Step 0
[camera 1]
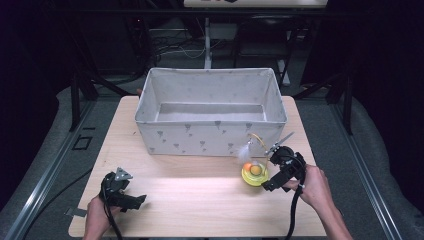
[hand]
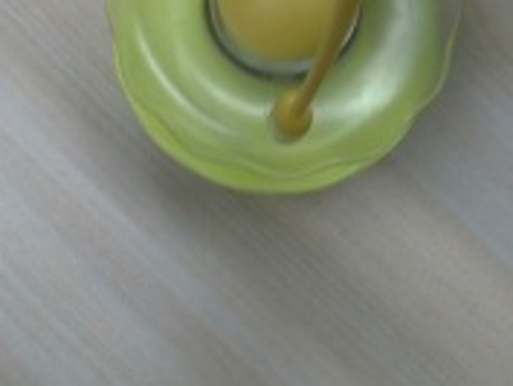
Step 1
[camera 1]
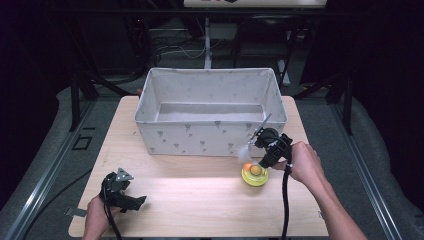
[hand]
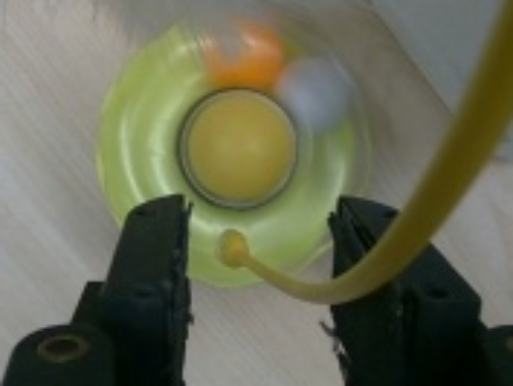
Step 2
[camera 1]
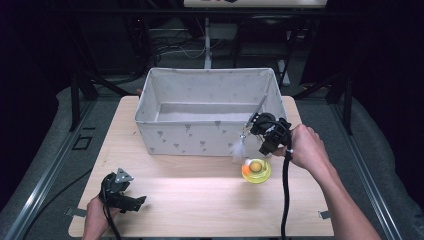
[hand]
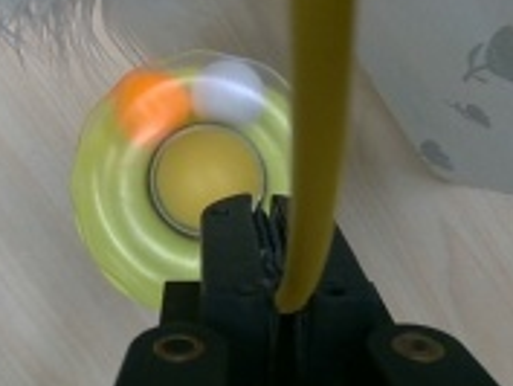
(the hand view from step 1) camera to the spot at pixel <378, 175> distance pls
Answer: about 258 mm
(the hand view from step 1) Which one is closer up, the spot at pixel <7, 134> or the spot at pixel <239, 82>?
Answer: the spot at pixel <239, 82>
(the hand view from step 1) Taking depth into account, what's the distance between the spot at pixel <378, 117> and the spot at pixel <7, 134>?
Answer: about 145 mm
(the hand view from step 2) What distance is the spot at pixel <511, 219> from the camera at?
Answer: about 334 mm
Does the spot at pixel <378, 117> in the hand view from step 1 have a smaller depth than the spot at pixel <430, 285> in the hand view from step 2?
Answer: yes
